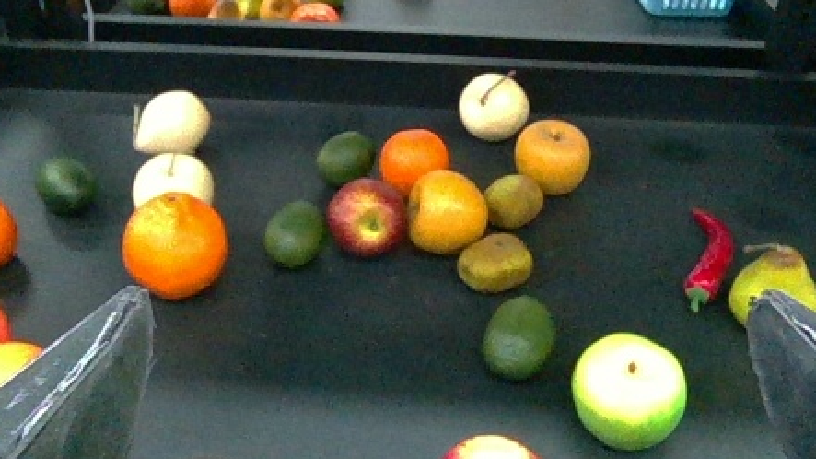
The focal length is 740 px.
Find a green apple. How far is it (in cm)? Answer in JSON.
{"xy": [629, 382], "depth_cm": 53.8}
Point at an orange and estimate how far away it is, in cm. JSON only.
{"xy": [174, 236], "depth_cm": 66.0}
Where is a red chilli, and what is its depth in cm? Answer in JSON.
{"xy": [706, 277], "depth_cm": 69.3}
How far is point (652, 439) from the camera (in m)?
0.535
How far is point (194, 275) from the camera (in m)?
0.667
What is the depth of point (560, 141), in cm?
84.5
